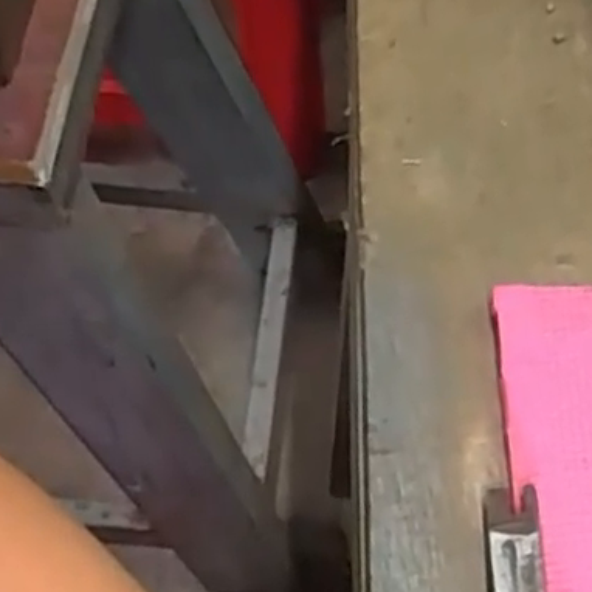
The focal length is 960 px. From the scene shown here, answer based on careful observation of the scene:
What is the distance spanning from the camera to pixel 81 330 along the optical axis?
0.676m

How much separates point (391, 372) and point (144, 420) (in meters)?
0.381

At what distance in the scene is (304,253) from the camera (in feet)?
3.641

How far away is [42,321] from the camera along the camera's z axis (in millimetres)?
667

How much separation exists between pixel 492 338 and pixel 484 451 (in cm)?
5.2

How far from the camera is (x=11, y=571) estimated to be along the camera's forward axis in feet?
1.134

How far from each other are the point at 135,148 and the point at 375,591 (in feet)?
3.374

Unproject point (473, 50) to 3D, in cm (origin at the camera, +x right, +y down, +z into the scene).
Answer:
(9.3, -12.9, 49.7)

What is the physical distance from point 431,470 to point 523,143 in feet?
0.584

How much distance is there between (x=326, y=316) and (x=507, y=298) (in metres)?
0.673

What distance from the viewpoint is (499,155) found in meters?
0.471

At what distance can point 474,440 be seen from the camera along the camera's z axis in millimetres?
403

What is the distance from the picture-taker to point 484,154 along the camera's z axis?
1.547 feet

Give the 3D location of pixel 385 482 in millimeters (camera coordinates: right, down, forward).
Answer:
(37, 77, 397)

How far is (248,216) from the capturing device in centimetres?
112.8

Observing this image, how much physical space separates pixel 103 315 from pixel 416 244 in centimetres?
28.0

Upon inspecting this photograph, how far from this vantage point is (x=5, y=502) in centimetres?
36.4

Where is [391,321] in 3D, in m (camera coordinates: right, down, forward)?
(0.043, 0.011, 0.430)
